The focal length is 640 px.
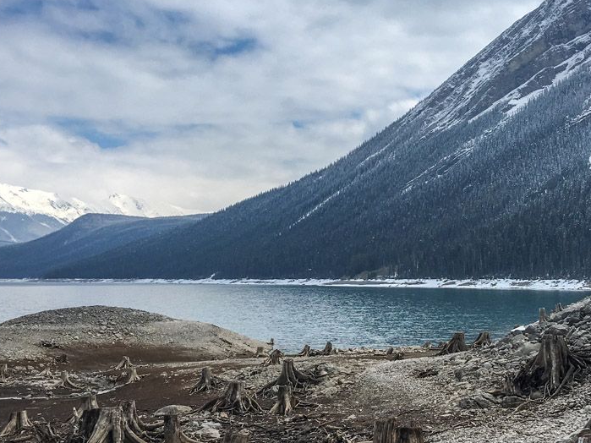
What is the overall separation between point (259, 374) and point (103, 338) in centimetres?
2476

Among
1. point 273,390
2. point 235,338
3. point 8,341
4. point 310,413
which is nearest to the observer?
point 310,413

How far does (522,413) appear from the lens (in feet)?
50.6

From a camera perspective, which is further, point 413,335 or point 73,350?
point 413,335

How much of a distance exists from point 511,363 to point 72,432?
13.0m

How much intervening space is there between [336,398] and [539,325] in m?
9.14

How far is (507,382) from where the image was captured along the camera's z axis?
59.0ft

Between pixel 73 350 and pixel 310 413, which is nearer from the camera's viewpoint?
pixel 310 413

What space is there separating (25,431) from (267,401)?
7.49m

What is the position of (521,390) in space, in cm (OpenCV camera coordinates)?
(640, 479, 1738)

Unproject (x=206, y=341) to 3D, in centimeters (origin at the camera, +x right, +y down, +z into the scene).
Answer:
(-642, 888, 4830)

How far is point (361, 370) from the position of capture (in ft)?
84.7

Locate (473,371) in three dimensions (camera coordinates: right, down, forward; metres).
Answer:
(5.86, 4.96, 20.42)

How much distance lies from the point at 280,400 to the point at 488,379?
22.1ft

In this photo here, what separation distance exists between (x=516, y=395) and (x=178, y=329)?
36.4 m

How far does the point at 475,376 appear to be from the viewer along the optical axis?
1991 centimetres

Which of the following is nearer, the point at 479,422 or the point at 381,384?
the point at 479,422

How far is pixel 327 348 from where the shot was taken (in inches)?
1455

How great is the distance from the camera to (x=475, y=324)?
65.2m

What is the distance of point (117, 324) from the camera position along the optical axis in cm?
5254

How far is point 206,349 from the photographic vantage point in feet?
148

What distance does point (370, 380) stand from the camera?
2322 cm

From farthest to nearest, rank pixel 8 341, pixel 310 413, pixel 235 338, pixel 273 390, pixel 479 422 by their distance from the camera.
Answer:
1. pixel 235 338
2. pixel 8 341
3. pixel 273 390
4. pixel 310 413
5. pixel 479 422
